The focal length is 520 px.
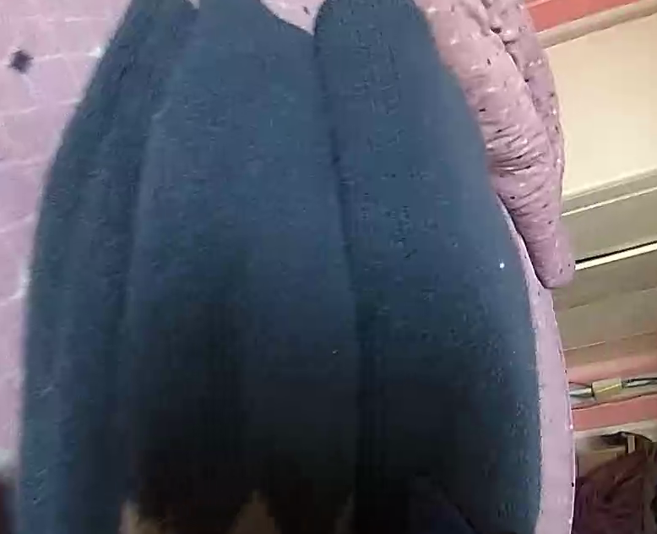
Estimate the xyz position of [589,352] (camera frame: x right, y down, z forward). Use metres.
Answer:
(1.337, 0.372, 2.371)

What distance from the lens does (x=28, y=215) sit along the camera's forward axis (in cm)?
13.0

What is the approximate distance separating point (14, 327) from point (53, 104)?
7.7 cm

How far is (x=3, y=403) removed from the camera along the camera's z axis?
4.26 inches

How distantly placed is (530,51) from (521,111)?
0.25 meters

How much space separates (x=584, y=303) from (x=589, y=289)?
0.496 feet

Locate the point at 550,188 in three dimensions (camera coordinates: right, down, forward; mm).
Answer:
(388, -139, 841)

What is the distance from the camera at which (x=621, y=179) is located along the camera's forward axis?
4.297 ft

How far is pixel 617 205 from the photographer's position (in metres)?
1.40

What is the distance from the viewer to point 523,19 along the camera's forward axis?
776 mm

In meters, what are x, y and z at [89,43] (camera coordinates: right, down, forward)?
(-0.083, -0.087, 0.168)

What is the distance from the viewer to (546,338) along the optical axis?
98.3cm

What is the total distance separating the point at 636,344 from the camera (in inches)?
89.96

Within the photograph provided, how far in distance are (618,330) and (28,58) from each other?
2.52 meters

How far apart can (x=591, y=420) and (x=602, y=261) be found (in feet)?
3.89

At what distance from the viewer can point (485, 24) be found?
58.7 cm

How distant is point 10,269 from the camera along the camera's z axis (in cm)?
12.1

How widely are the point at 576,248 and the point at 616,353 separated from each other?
1124 mm
